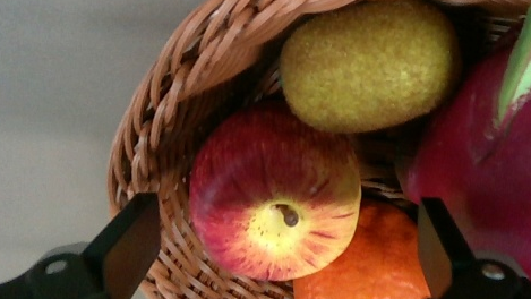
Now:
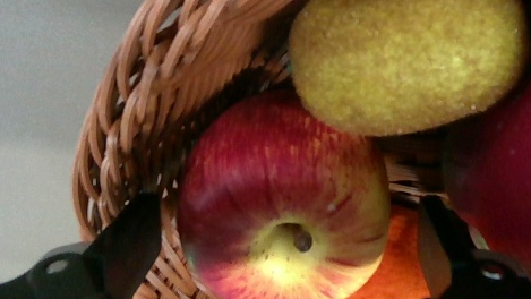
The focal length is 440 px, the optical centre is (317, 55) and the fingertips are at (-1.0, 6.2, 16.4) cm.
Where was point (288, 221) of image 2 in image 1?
[279, 202]
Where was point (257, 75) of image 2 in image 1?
[252, 87]
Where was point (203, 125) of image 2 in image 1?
[208, 129]
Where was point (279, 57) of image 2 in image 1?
[270, 73]
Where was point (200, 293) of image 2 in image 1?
[203, 274]
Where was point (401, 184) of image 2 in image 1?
[373, 181]
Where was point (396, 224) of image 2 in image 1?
[368, 213]
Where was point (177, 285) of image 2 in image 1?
[184, 266]
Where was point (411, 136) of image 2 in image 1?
[375, 136]
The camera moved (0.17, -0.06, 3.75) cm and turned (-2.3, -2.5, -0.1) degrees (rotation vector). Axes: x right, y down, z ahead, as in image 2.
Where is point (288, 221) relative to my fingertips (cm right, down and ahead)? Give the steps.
Match in image 1: (279, 202)
Lens distortion: small
With the camera's turn undone = (279, 202) rotated by (2.3, 2.5, 0.1) degrees = (298, 182)
Parallax in y = 182 - 221 = -39 px
Pixels from centre = 182 - 55 = 127 px
Depth = (focal length * move down - pixels from centre * move ahead) / parallax = (440 * (-0.06) - 127 * 3.75) / (-39) = (-26.4 - 476.25) / (-39) = -502.65 / (-39) = 12.9 cm
Right of the camera = (x - centre x) * depth / focal length = (288 - 317) * 12.9 / 440 = -0.9 cm
Down from the camera = (y - centre y) * depth / focal length = (221 - 55) * 12.9 / 440 = 4.9 cm
Offset = (right, down, depth) - fingertips = (-0.9, 4.9, 12.9) - (-1.0, 6.2, 16.4) = (0.1, -1.3, -3.5) cm
Would closing now pinch that exact spot? maybe
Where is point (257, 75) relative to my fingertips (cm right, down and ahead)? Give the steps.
Match in image 1: (252, 87)
Lens distortion: small
With the camera's turn undone = (252, 87) rotated by (2.3, 2.5, 0.1) degrees = (272, 69)
Parallax in x = 272 - 257 = 15 px
Pixels from centre = 272 - 317 = -45 px
Depth = (focal length * move right - pixels from centre * move ahead) / parallax = (440 * 0.17 - (-45) * 3.75) / 15 = (74.8 - (-168.75)) / 15 = 243.55 / 15 = 16.2 cm
Right of the camera = (x - centre x) * depth / focal length = (257 - 317) * 16.2 / 440 = -2.2 cm
Down from the camera = (y - centre y) * depth / focal length = (75 - 55) * 16.2 / 440 = 0.7 cm
Offset = (right, down, depth) - fingertips = (-2.2, 0.7, 16.2) - (-1.0, 6.2, 16.4) = (-1.2, -5.5, -0.2) cm
Would closing now pinch that exact spot? no
